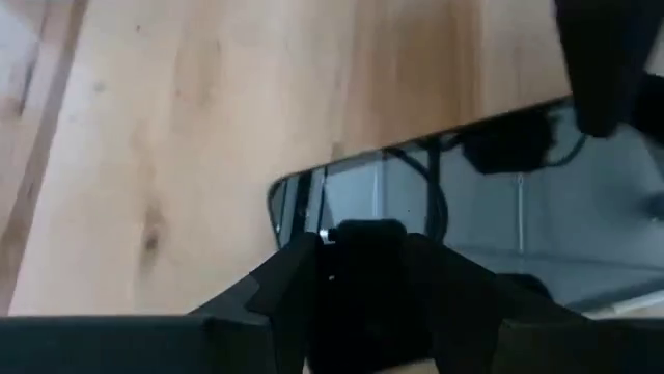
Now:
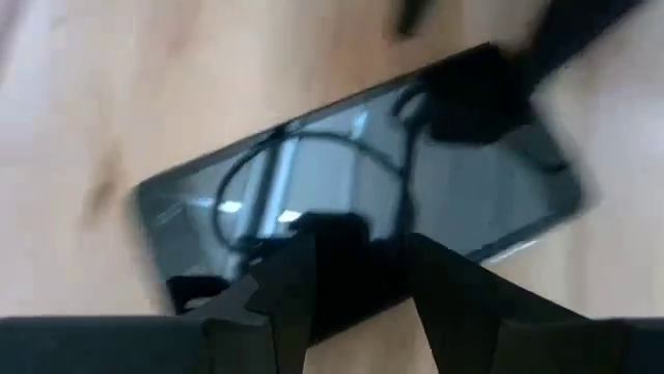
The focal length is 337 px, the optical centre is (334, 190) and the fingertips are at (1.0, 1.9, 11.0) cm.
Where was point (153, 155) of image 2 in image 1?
[194, 200]
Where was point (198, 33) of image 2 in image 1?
[222, 84]
